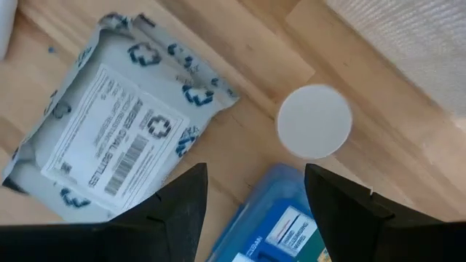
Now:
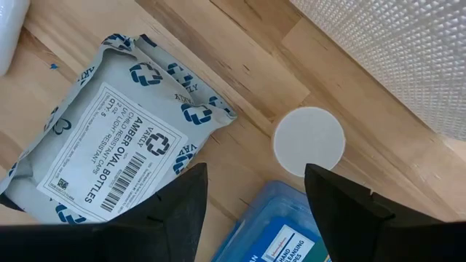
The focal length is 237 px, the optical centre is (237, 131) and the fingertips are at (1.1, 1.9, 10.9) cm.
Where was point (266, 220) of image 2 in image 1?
[269, 203]
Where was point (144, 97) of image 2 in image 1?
[144, 78]
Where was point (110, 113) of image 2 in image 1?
[110, 96]
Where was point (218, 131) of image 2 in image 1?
[221, 113]
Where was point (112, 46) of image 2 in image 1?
[109, 26]
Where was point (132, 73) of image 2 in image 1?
[130, 53]
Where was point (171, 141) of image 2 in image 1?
[173, 123]
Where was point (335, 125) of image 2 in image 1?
[341, 104]
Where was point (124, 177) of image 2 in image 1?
[127, 159]
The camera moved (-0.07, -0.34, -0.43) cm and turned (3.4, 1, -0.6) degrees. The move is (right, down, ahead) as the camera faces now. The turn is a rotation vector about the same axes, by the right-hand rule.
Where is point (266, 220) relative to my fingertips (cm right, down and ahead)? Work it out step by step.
Same point in image 1: (269, 203)
Lens distortion: small
With the camera's turn undone = (269, 203) rotated by (-3.4, -1, 0.6) degrees = (265, 219)
Disparity in x = 265 - 266 = -1 px, too small to triangulate
Estimated depth ≈ 17.8 cm
Right of the camera = (x - centre x) × depth / focal length = (266 - 237) × 17.8 / 237 = 2.2 cm
Down from the camera = (y - centre y) × depth / focal length = (220 - 131) × 17.8 / 237 = 6.7 cm
From the fingertips = (right, down, depth) - fingertips = (2.2, 6.7, 17.8) - (1.1, 1.9, 10.9) = (1.1, 4.8, 6.9) cm
Between the fingers? no
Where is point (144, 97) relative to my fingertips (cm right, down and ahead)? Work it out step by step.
Same point in image 1: (144, 78)
Lens distortion: small
With the camera's turn undone = (144, 78) rotated by (-3.4, -1, 0.6) degrees = (141, 91)
Disparity in y = 91 - 97 = -6 px, too small to triangulate
Estimated depth ≈ 17.3 cm
Right of the camera = (x - centre x) × depth / focal length = (144 - 237) × 17.3 / 237 = -6.8 cm
Down from the camera = (y - centre y) × depth / focal length = (97 - 131) × 17.3 / 237 = -2.5 cm
From the fingertips = (right, down, depth) - fingertips = (-6.8, -2.5, 17.3) - (1.1, 1.9, 10.9) = (-7.9, -4.4, 6.4) cm
Between the fingers? no
